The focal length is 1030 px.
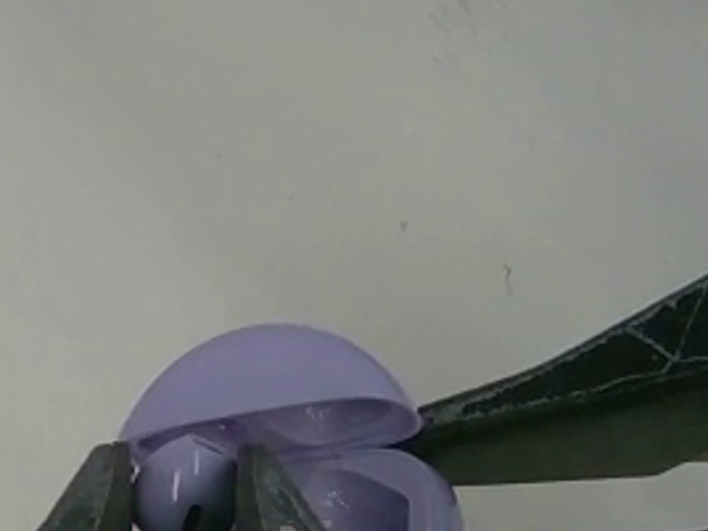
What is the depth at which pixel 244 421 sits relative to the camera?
0.148 meters

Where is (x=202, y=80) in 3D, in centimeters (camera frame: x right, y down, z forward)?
(-8.7, -10.4, 58.4)

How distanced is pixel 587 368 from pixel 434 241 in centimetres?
38.3

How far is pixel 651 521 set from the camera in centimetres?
46.3

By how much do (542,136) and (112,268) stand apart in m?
0.235

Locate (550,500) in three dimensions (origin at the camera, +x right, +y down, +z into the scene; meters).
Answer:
(0.086, 0.105, 0.467)

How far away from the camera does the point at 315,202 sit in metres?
0.544

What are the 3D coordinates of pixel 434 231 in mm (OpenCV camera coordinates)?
(39, -17, 535)

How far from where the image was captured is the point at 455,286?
1.706 ft

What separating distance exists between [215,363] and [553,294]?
1.260 ft

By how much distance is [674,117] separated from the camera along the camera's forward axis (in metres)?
0.567

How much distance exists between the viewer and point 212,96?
22.79 inches

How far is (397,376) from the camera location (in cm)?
49.6

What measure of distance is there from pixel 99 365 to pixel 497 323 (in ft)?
0.640

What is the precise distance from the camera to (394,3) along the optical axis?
0.609m

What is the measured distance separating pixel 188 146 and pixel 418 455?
427 millimetres

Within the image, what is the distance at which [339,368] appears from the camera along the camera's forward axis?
149 millimetres

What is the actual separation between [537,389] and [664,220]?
0.406 meters

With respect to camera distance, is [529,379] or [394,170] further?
[394,170]
